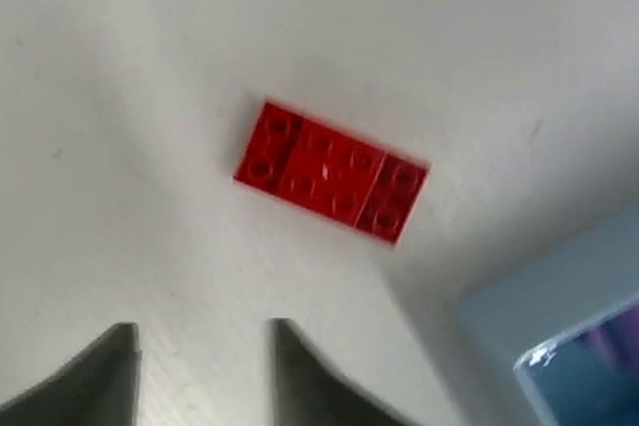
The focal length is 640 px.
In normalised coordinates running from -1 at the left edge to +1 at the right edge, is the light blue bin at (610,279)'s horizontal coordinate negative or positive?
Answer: positive
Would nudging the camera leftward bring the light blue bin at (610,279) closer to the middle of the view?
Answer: no
